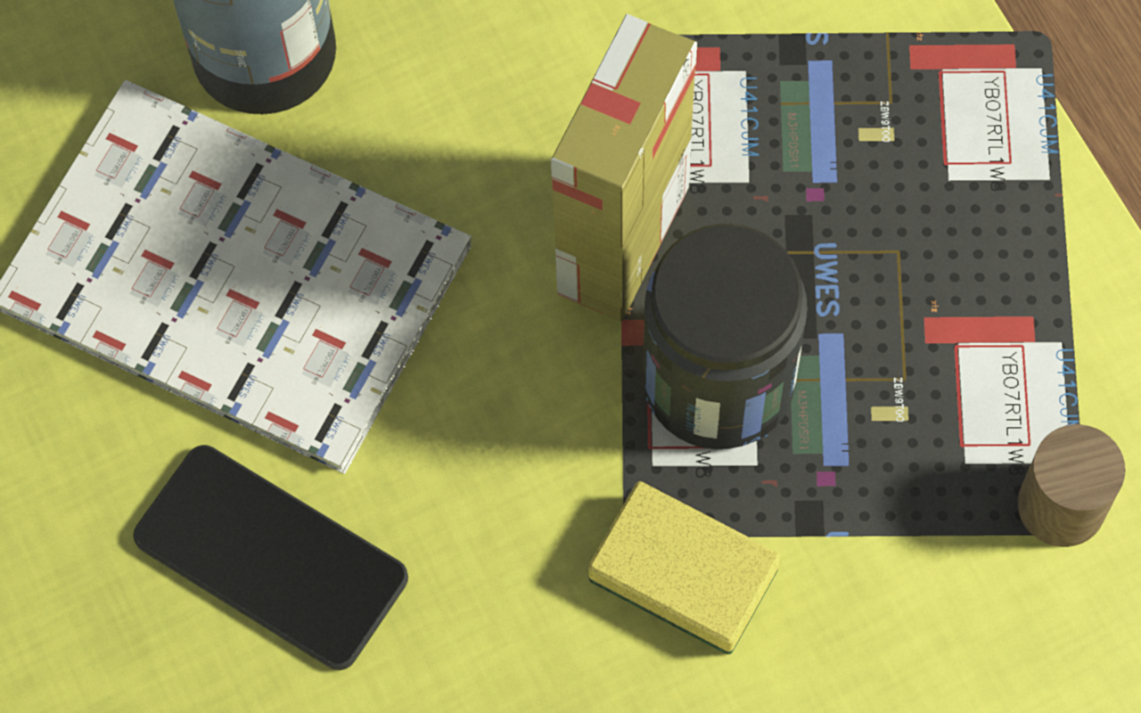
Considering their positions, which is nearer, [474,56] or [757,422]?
[757,422]

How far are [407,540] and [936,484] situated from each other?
0.987 ft

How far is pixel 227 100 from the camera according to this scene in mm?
1675

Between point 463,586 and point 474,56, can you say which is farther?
point 474,56

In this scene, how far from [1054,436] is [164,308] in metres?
0.51

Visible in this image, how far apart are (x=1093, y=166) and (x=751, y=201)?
8.03 inches

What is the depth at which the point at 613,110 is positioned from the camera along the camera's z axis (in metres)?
1.48

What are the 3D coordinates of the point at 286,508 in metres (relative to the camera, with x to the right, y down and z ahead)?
(-0.160, 0.086, 1.582)

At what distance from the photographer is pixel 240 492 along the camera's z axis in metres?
1.59

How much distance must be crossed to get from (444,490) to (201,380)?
154 millimetres

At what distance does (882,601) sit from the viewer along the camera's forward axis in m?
1.56

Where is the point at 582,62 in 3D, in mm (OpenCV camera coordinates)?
(7, -177, 1693)

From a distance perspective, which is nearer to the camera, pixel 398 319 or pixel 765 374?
pixel 765 374

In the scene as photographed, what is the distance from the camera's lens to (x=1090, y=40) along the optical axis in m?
2.65

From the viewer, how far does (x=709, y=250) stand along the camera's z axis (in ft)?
4.92

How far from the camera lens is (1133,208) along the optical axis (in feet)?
8.49

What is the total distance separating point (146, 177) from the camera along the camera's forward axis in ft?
5.43
